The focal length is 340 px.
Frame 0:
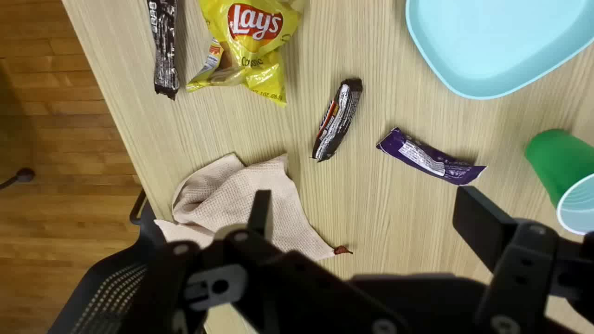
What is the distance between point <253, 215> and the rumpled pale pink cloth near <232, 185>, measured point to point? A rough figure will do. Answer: Looks like 40 cm.
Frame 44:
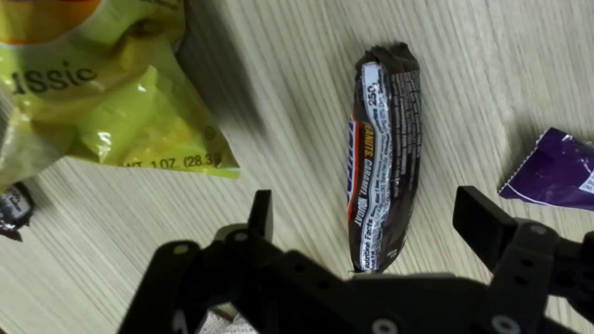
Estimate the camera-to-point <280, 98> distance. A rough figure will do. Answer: 19 cm from the camera.
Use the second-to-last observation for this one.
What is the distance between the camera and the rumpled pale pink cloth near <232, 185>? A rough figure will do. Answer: It's about 52 cm away.
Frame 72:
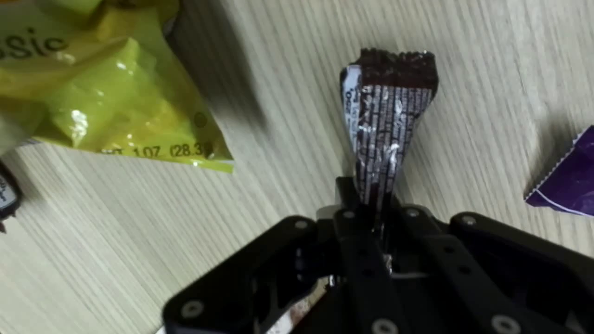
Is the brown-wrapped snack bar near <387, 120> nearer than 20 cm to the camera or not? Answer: Yes.
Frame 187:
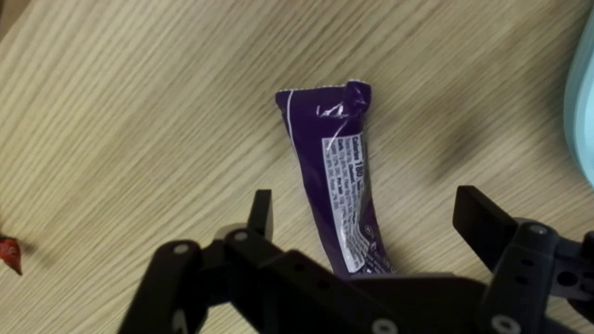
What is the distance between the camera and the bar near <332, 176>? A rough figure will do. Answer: The bar near <332, 176> sits about 17 cm away.
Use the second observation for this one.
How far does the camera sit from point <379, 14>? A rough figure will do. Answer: About 17 cm.
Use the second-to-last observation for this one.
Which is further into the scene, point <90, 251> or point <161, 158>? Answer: That would be point <90, 251>.
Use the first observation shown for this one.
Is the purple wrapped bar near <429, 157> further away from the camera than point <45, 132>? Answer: No.
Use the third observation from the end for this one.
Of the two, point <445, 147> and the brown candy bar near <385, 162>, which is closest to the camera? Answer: Pretty sure it's the brown candy bar near <385, 162>.
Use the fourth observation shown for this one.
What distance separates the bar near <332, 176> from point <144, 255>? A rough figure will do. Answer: Around 15 cm, point to point.
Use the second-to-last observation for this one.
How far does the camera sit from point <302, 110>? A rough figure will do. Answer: Its depth is about 17 cm.
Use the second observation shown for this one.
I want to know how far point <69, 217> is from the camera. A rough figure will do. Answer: Roughly 23 cm from the viewpoint.
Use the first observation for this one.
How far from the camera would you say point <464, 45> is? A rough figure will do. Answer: It's roughly 40 cm from the lens.
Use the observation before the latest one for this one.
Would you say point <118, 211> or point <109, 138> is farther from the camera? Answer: Point <118, 211> is further away.
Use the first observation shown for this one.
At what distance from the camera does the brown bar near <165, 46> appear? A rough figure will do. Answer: That's 42 cm.
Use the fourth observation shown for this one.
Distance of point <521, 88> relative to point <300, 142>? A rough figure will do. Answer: ~11 cm
